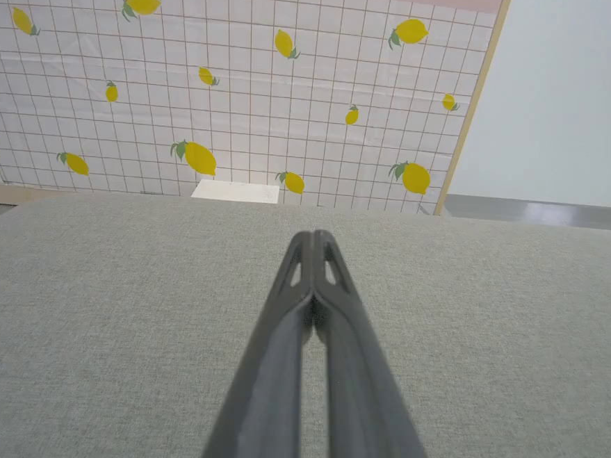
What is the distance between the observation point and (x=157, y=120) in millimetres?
861

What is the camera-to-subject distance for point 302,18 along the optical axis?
0.741 metres

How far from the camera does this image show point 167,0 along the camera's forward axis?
71.2 cm

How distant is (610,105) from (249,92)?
3.586ft

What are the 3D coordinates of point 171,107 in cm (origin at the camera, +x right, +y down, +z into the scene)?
(-33.9, -30.8, 84.3)

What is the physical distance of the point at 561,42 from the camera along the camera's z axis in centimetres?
92.2

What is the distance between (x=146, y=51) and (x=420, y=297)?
32.01 inches

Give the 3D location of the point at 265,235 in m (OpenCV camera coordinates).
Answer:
(-0.045, 0.007, 0.373)

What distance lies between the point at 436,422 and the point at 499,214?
3.956ft

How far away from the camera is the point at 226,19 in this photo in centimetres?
73.8

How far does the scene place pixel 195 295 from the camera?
288 millimetres

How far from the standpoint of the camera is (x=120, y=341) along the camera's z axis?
0.803ft

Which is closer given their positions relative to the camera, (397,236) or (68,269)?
(68,269)

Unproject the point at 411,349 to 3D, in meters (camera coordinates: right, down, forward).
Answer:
(0.079, 0.090, 0.260)

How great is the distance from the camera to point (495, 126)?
1055mm

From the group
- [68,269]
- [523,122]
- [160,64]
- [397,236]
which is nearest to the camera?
[68,269]

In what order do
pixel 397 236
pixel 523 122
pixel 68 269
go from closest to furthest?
pixel 68 269
pixel 397 236
pixel 523 122

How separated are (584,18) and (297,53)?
31.69 inches

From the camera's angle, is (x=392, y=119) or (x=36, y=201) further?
(x=392, y=119)

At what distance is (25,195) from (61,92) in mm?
356

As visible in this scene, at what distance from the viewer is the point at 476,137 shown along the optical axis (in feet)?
3.526

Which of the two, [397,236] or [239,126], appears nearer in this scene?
[397,236]

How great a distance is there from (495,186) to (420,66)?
58.4 centimetres
